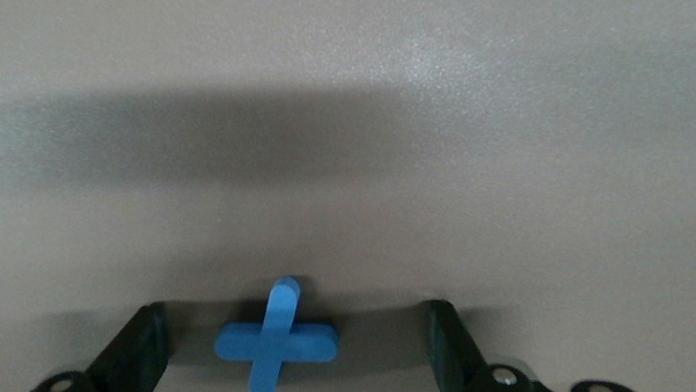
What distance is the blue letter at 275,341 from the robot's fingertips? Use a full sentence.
The blue letter at 275,341 is located 1.1 inches from the end effector's fingertips.

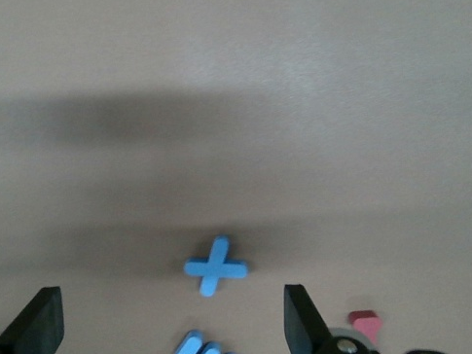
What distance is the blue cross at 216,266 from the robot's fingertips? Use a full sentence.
The blue cross at 216,266 is located 2.5 inches from the end effector's fingertips.

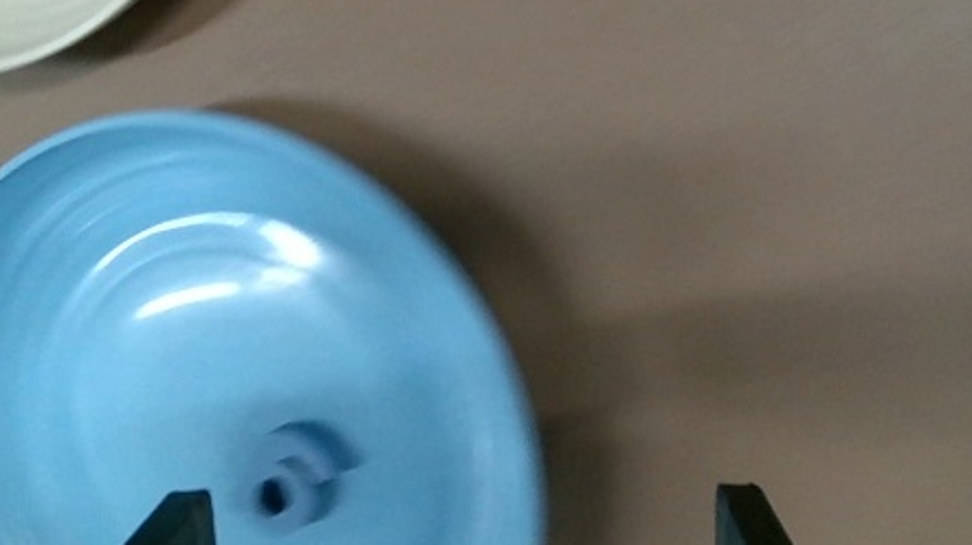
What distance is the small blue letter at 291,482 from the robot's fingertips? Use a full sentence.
The small blue letter at 291,482 is located 3.4 inches from the end effector's fingertips.

